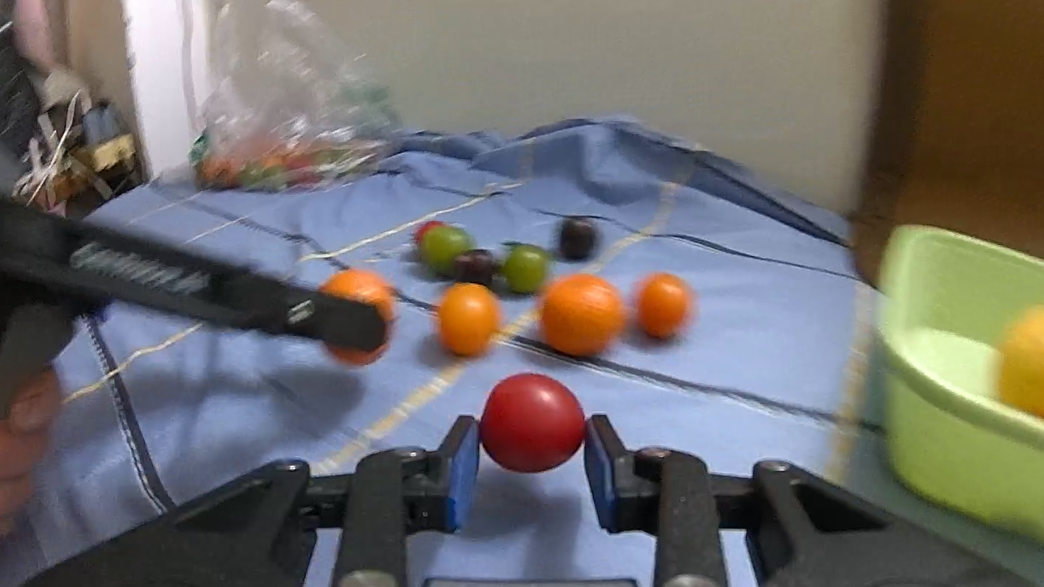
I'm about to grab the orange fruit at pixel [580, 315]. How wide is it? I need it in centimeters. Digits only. 3.7
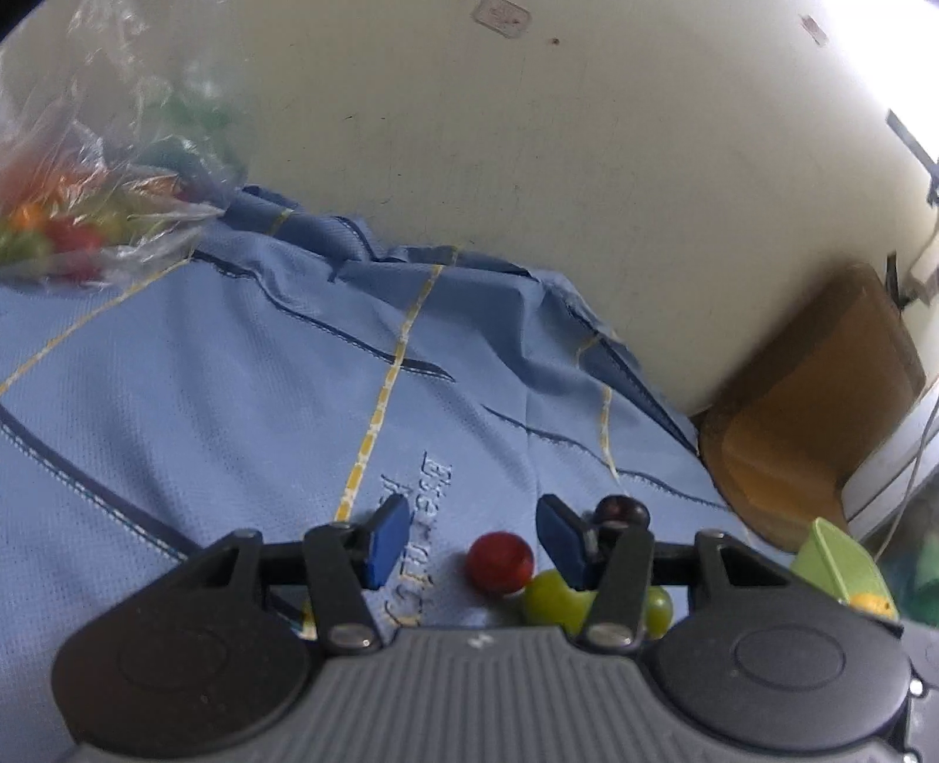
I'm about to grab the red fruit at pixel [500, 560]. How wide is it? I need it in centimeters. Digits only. 2.5
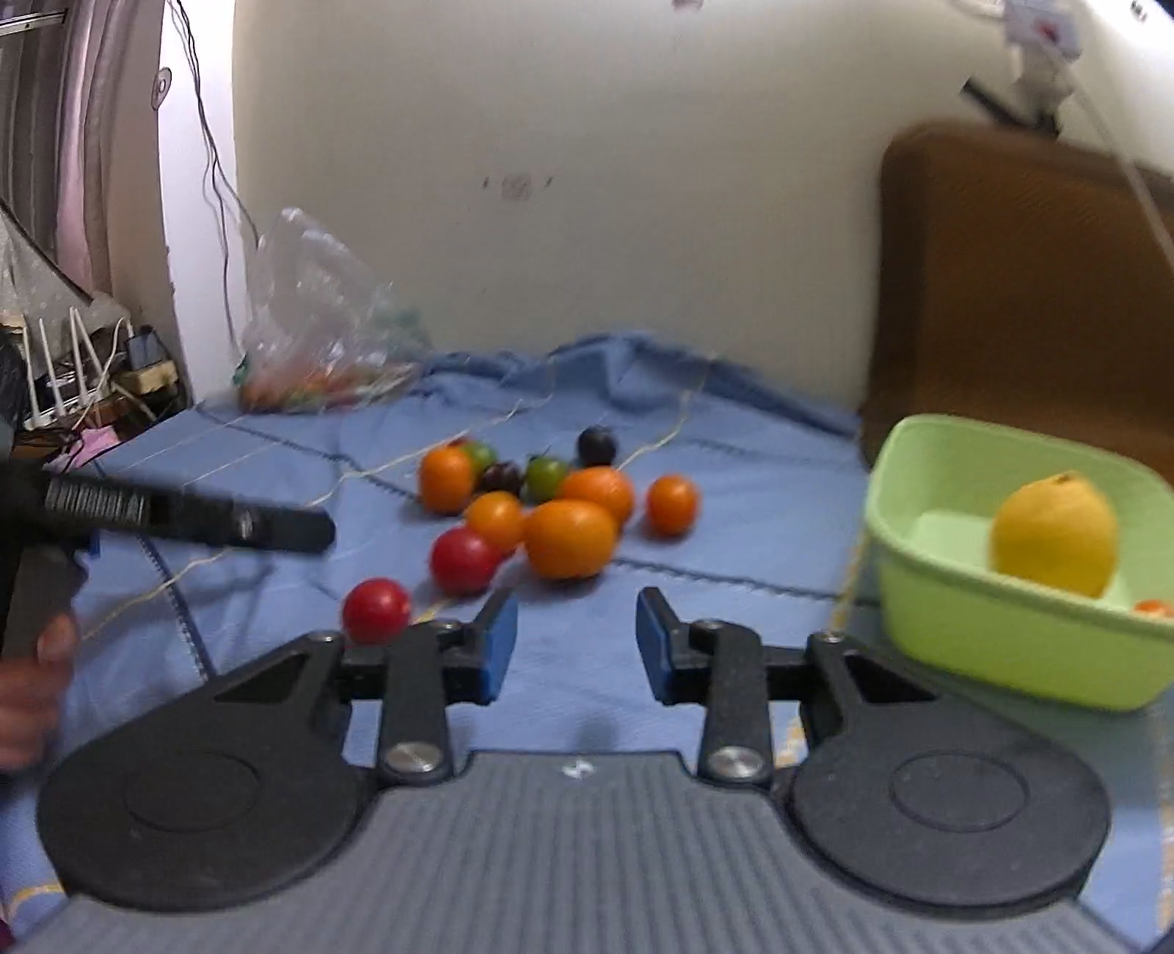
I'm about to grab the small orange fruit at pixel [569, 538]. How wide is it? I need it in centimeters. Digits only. 4.1
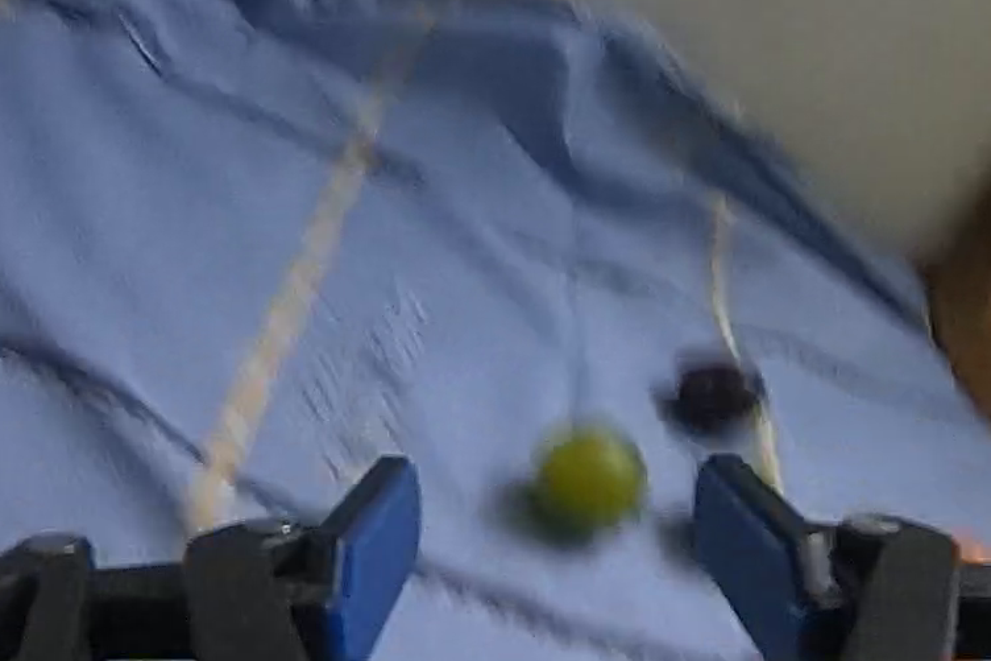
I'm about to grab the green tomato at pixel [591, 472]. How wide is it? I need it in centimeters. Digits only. 2.9
